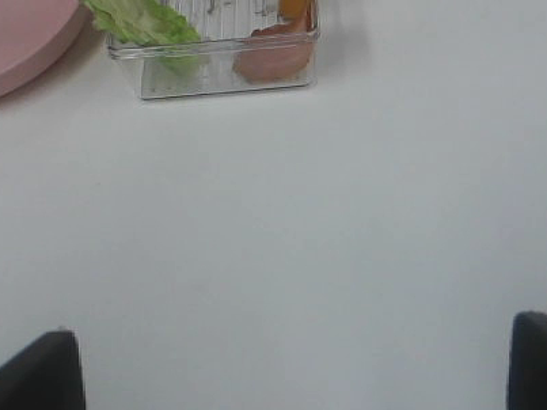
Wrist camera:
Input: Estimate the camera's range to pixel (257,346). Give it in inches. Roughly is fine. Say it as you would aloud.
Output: Fourteen inches
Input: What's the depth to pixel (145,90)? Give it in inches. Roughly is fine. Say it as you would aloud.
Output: Eighteen inches
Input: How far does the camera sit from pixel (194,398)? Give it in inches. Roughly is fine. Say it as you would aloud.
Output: Thirteen inches
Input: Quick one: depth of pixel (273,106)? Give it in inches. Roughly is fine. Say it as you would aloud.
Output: Seventeen inches
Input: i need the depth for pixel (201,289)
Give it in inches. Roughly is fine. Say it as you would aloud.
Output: Fifteen inches
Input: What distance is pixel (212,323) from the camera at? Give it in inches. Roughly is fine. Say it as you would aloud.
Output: Fourteen inches
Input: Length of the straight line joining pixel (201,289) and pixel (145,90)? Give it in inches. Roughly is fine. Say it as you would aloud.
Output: Six inches
